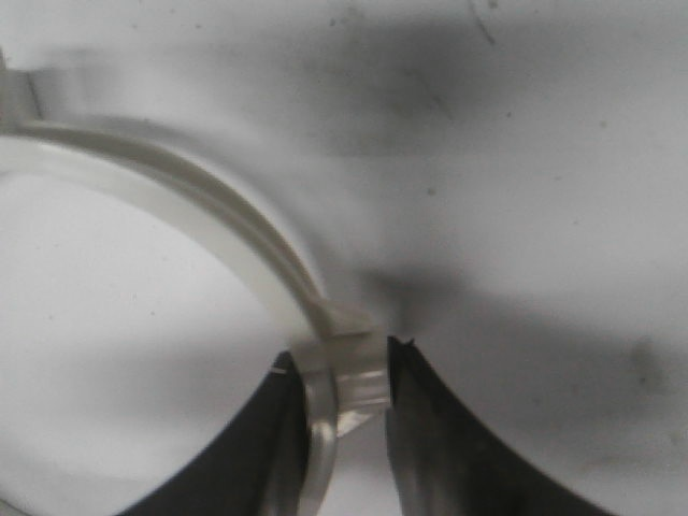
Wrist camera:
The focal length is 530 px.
the surface at 520,459 to the surface at 154,413 dist: 104 mm
greater camera distance (the surface at 154,413, the surface at 520,459): the surface at 154,413
depth excess of the surface at 640,261 over the surface at 114,171: 30 mm
spatial distance the surface at 640,261 to the surface at 160,286: 120 mm
Distance (the surface at 200,381, the surface at 60,253): 48 mm
